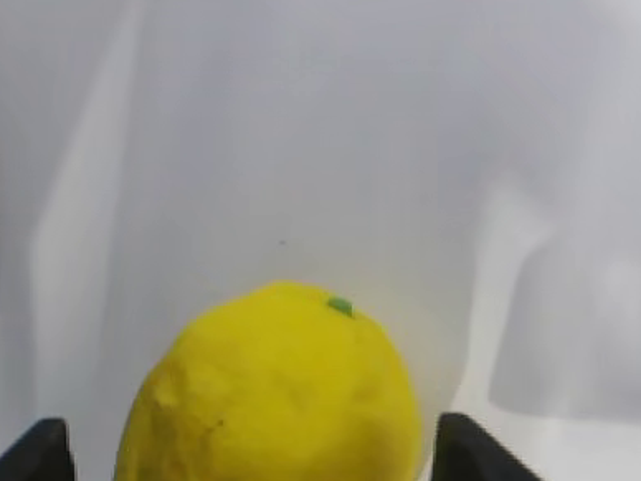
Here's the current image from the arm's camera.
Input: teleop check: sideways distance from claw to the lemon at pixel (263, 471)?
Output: 0.003 metres to the right
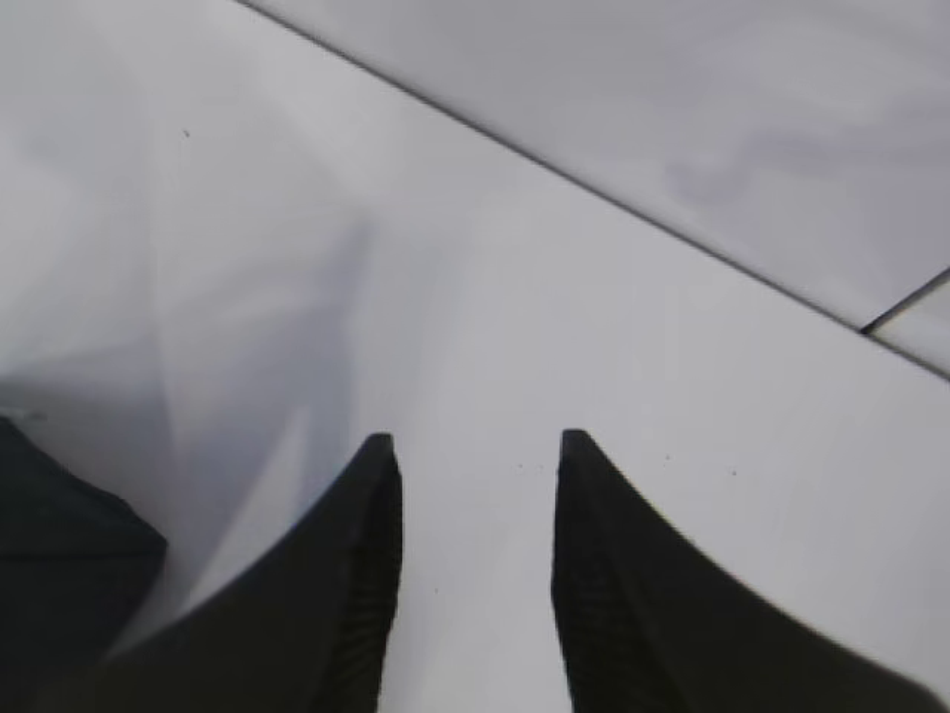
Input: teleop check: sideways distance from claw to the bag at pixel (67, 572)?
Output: 0.129 metres to the left
